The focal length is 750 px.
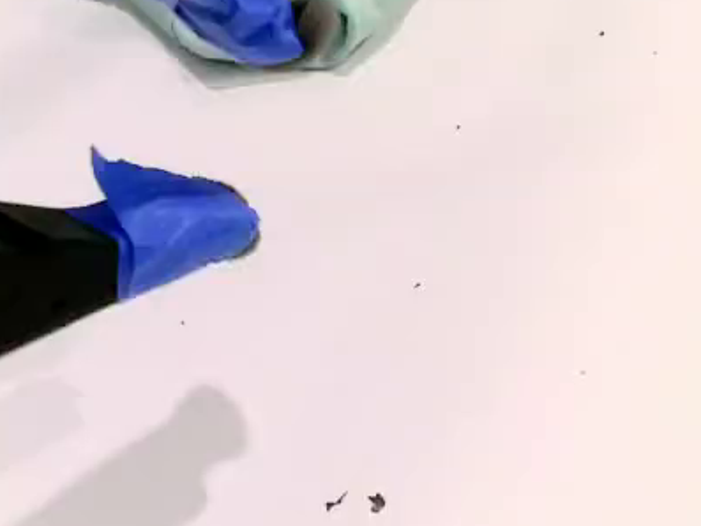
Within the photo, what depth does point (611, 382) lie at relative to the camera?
16.3cm

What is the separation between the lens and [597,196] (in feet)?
0.68

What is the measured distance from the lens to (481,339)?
169 mm

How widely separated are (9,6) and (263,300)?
0.18m

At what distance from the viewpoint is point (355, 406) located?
15.5 cm

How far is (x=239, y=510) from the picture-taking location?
0.455ft

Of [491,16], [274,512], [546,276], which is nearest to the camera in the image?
[274,512]

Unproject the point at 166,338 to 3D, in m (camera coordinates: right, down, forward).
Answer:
(-0.040, 0.018, 0.165)

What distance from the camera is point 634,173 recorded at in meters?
0.22

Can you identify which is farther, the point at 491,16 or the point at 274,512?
the point at 491,16

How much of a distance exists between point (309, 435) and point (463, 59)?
164mm

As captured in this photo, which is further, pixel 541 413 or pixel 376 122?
pixel 376 122

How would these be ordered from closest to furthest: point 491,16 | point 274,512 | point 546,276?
point 274,512, point 546,276, point 491,16

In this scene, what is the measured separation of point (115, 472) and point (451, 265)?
0.294 feet

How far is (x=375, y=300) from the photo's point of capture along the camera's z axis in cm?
17.6

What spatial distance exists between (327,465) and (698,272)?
4.16 inches

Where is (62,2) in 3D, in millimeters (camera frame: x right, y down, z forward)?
(-108, -108, 278)

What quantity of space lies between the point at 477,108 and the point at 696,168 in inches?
2.56

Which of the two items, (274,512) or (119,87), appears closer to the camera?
(274,512)

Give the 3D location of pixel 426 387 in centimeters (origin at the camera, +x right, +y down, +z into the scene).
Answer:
(1.6, 2.8, 15.9)

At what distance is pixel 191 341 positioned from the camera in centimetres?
16.5

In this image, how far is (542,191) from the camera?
0.21 meters

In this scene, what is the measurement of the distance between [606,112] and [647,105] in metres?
0.01
